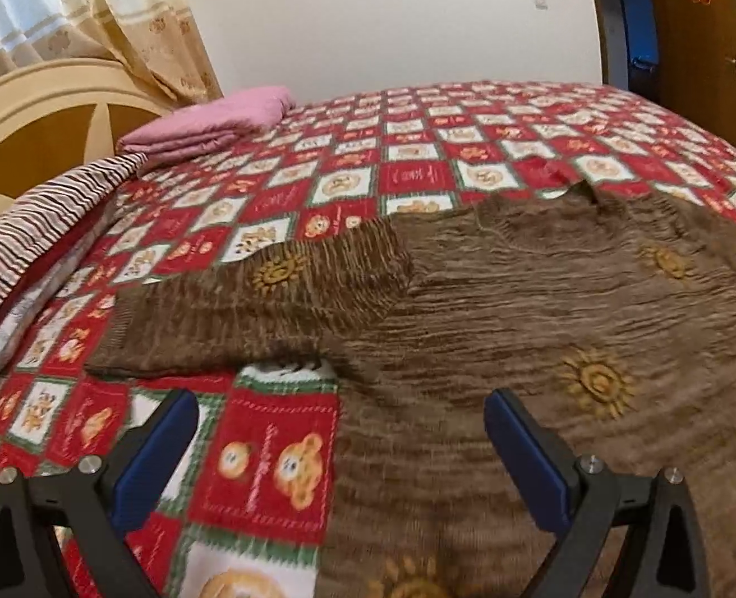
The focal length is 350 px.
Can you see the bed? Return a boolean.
True
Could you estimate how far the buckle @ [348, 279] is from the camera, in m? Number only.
No buckle visible
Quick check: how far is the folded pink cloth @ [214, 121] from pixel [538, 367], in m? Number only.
0.98
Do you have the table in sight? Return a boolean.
False
